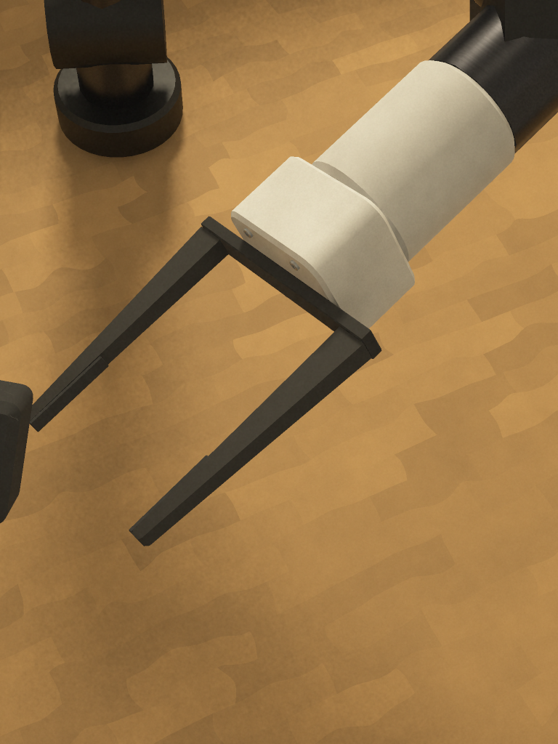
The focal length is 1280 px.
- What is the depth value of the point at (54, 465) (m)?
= 0.847
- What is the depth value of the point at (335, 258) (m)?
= 0.531
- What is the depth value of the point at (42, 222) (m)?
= 0.959
